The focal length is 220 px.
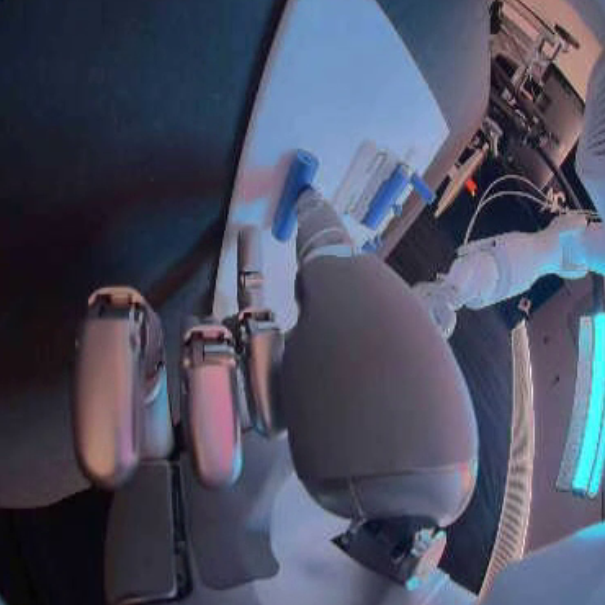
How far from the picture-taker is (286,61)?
7.3 centimetres

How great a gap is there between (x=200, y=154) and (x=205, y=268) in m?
0.069

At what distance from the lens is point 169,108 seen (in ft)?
0.183

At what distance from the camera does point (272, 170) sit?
0.118 meters

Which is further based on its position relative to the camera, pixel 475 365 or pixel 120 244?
pixel 475 365

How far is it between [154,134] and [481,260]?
0.536 m

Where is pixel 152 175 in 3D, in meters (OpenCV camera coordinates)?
(-0.059, -0.040, 0.069)

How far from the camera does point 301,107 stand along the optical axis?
98 mm

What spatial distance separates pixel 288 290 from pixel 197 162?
0.650ft

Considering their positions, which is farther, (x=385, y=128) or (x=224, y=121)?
(x=385, y=128)

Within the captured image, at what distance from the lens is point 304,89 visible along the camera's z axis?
0.298 ft

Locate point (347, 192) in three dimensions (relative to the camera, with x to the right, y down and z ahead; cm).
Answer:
(4.1, -7.9, 18.6)

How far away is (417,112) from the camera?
0.585ft

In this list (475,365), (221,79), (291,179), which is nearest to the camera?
(221,79)

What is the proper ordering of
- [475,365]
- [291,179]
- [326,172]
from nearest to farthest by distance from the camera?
[291,179], [326,172], [475,365]

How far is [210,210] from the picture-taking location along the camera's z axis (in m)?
0.105

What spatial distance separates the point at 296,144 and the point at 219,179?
0.165ft

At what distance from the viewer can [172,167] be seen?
7.3cm

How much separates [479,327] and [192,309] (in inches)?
91.30

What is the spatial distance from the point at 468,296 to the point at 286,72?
1.548 ft

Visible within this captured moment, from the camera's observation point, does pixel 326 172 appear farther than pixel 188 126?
Yes

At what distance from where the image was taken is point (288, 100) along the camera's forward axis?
0.090m

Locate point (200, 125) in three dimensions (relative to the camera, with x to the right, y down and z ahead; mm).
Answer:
(-40, -56, 69)
